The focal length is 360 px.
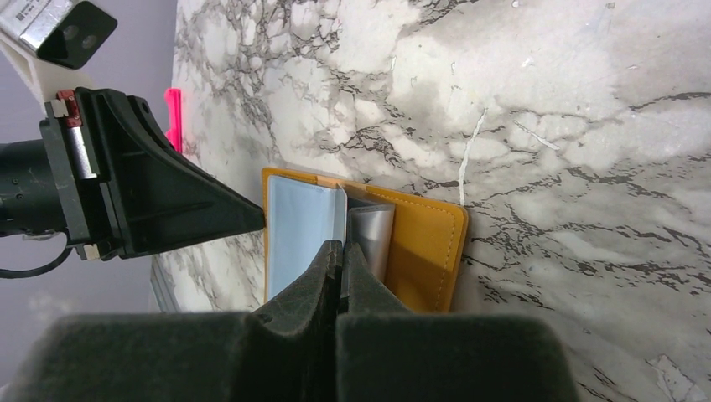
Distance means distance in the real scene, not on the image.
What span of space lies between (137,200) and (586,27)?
23.8 cm

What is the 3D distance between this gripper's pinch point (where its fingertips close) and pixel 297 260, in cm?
7.8

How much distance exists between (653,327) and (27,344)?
0.81 meters

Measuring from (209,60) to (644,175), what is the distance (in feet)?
1.31

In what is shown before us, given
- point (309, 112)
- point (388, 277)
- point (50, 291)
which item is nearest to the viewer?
point (388, 277)

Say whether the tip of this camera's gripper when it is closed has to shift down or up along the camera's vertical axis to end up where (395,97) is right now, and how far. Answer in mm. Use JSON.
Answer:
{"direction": "up", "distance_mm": 67}

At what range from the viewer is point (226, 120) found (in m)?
0.34

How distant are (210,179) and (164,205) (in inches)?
1.26

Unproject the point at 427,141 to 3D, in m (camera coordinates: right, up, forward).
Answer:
(0.029, 0.025, 0.152)

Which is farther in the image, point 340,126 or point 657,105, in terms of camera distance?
point 340,126

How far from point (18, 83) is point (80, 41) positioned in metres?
0.39

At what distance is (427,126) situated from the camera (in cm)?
15.2

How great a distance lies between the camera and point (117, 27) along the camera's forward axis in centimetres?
50.7

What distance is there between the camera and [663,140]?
0.298 ft

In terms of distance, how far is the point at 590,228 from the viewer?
104 millimetres

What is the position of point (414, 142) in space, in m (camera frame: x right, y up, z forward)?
(0.025, 0.026, 0.157)

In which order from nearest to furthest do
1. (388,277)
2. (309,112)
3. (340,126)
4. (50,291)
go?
(388,277) → (340,126) → (309,112) → (50,291)

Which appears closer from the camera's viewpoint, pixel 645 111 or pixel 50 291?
pixel 645 111

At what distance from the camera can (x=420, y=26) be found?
15.4 cm

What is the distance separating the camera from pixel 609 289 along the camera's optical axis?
0.329 ft

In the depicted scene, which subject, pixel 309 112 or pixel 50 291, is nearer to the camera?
pixel 309 112

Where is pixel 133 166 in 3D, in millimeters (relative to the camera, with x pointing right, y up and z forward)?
(-135, 22, 218)

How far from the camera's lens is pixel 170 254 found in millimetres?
542

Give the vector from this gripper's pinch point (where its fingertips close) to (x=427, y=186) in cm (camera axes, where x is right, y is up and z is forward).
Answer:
(3.4, 2.6, 0.3)

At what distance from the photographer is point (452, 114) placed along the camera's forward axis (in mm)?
141

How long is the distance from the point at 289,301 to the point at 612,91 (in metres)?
0.10

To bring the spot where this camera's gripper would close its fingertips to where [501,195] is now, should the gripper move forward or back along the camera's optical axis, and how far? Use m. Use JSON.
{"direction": "back", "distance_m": 0.024}
